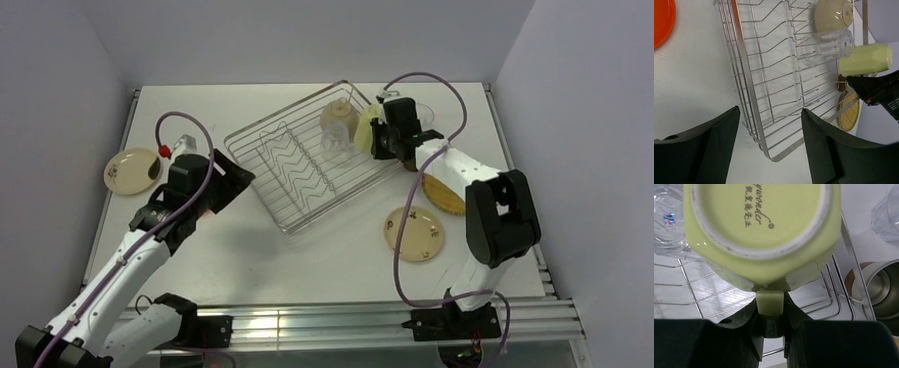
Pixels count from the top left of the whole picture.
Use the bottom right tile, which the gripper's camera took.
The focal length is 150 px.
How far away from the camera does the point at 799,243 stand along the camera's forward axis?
0.050 meters

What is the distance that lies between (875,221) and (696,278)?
0.952 feet

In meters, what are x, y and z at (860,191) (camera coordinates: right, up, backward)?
(0.114, 0.118, -0.210)

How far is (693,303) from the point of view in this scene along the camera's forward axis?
0.258 m

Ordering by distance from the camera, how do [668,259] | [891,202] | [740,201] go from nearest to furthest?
[740,201], [891,202], [668,259]

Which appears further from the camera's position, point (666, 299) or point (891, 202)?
point (666, 299)

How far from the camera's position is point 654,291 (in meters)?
0.265

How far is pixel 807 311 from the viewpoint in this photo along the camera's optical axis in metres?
0.235

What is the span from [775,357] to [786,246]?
248 millimetres

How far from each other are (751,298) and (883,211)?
0.753 ft

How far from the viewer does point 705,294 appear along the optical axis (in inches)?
9.97

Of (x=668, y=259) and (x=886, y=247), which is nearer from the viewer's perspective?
(x=886, y=247)

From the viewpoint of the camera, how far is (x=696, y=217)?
0.054 m

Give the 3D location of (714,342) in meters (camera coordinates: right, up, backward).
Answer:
(-0.016, -0.017, -0.038)

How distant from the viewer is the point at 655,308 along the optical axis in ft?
0.881

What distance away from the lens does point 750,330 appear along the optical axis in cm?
6.5

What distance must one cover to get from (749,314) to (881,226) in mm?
221
